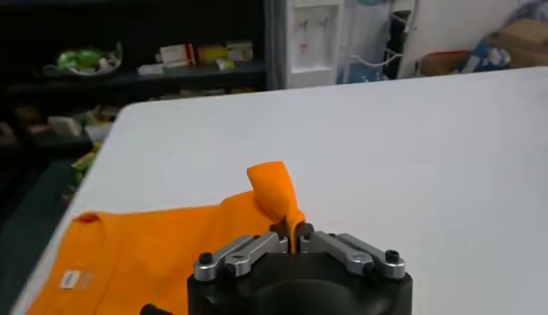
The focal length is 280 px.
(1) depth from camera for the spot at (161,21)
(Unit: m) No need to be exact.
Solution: Somewhere near 1.57 m.
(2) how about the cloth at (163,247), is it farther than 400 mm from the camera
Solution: No.
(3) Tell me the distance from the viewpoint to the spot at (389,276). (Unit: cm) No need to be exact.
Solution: The depth is 16 cm.
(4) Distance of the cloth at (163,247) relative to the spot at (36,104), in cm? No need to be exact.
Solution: I get 203 cm.
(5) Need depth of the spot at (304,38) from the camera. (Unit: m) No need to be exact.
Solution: Approximately 1.46 m.
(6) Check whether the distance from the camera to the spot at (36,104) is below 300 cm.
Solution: Yes.
